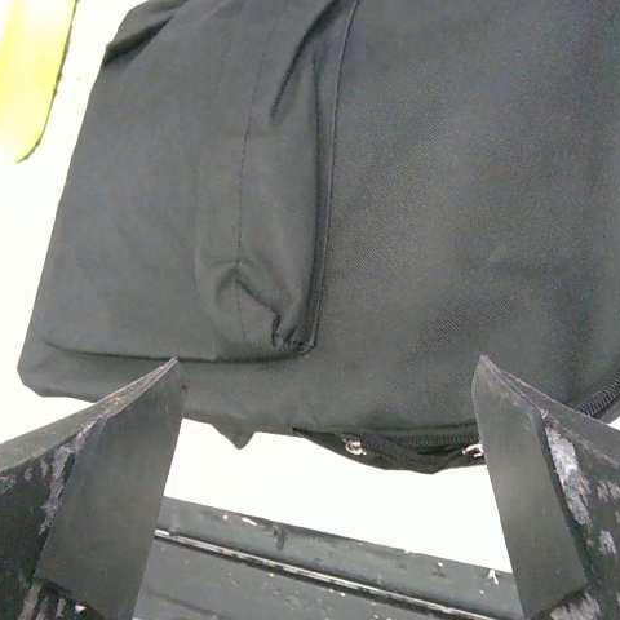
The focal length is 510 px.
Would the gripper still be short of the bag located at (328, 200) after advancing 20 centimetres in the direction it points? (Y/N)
N
